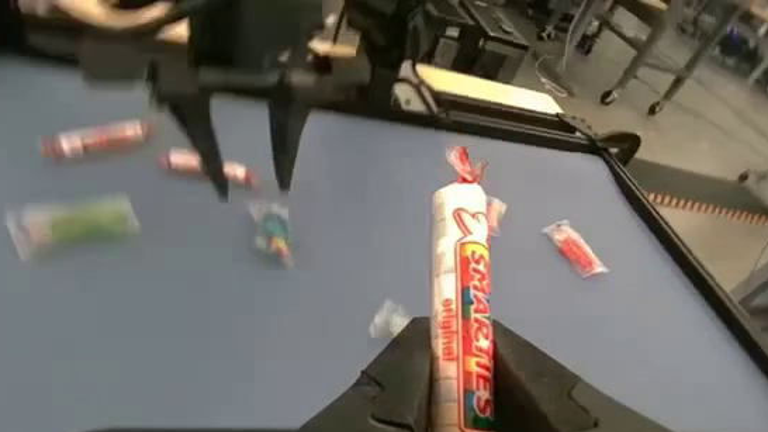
| distance, fingertips to the slim pink-white cylindrical candy roll near (463, 304) (cm) | 2.3 |
